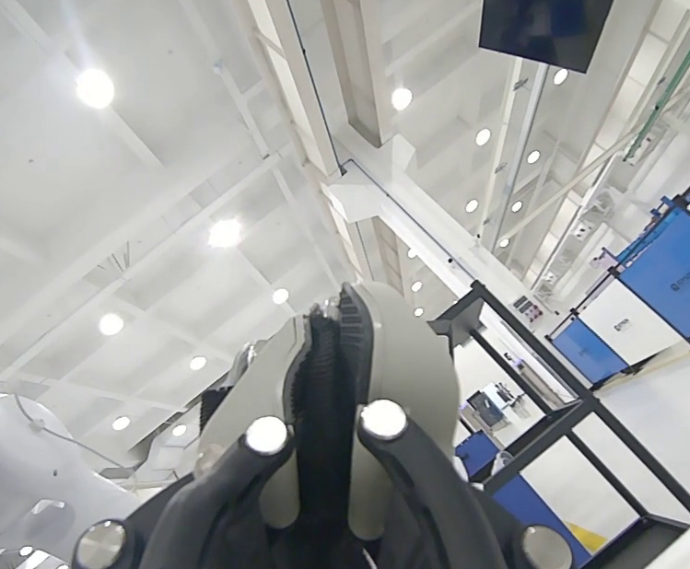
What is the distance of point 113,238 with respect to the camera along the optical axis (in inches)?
170.22

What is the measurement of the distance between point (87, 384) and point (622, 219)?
734.6cm

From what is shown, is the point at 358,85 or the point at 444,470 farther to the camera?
the point at 358,85

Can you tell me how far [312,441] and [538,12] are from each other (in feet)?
13.020

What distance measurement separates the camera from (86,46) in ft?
10.943

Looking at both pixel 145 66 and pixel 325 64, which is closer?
pixel 145 66

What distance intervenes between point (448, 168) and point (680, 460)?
473.8cm

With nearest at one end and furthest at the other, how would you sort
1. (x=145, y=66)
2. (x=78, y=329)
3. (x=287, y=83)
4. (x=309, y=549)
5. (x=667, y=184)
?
(x=309, y=549), (x=145, y=66), (x=287, y=83), (x=78, y=329), (x=667, y=184)

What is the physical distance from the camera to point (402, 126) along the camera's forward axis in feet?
17.711

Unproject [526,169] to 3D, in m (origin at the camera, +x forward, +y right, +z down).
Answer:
(6.496, 2.578, -1.660)

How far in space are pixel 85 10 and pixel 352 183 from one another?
2.838 metres

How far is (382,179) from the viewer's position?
5041 millimetres

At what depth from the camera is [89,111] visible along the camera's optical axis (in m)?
3.635

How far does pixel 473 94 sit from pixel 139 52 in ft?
12.736

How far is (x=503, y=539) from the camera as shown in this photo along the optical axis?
7.2 centimetres

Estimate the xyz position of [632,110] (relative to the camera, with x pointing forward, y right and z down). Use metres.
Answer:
(5.490, 3.528, -2.155)

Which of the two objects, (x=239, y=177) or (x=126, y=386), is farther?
(x=126, y=386)

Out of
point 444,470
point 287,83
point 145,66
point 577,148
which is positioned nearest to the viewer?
point 444,470

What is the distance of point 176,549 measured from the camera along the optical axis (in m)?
0.063

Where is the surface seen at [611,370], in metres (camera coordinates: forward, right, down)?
(4.813, 2.939, 0.957)

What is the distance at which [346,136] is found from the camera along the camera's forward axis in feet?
17.041

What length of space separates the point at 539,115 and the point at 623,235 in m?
1.924

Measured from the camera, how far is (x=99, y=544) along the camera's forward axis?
0.066 meters
